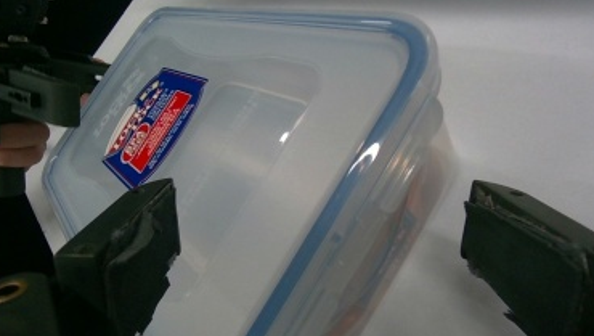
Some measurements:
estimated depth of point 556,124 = 13.0 cm
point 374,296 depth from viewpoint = 13.9 cm
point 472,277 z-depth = 12.4 cm
